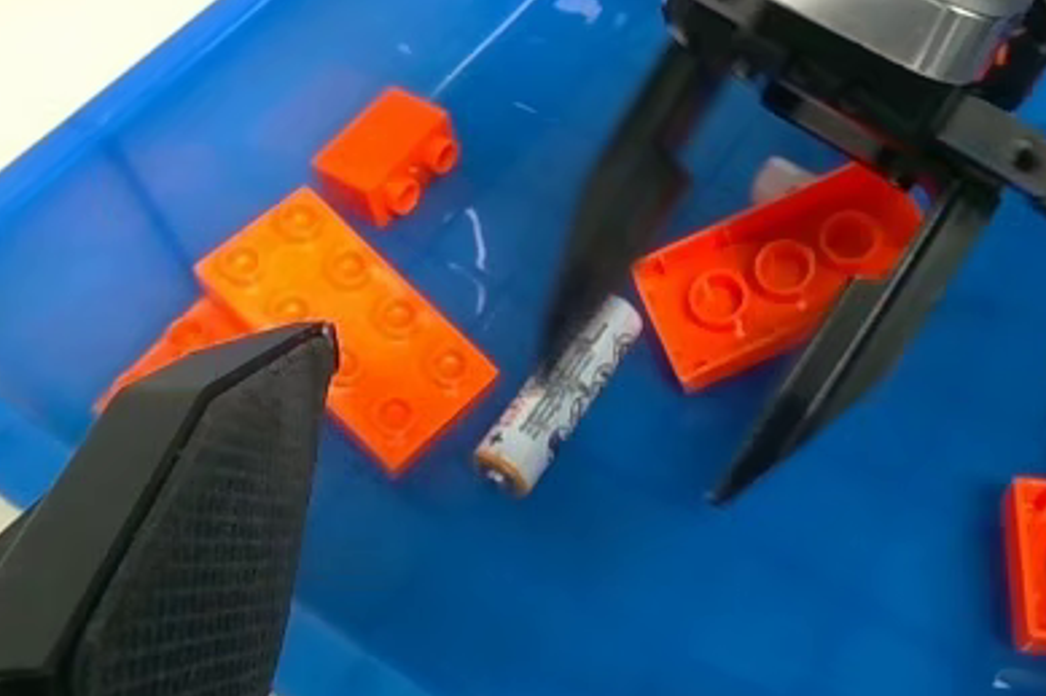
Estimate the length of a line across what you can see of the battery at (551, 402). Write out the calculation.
Real span ≈ 4.6 cm
Endpoints: (495, 482), (623, 300)
Span in the image = √((623 - 495)² + (482 - 300)²) = 223 px
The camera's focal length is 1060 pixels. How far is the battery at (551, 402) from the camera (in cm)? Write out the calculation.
Distance = focal length × real span / span in the image = 1060 × 4.6 / 223 = 21.9 cm
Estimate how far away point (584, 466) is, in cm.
21.6
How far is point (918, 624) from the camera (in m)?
0.193
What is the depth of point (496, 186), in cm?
26.0
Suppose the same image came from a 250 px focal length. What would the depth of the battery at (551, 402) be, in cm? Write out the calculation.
Distance = focal length × real span / span in the image = 250 × 4.6 / 223 = 5.2 cm
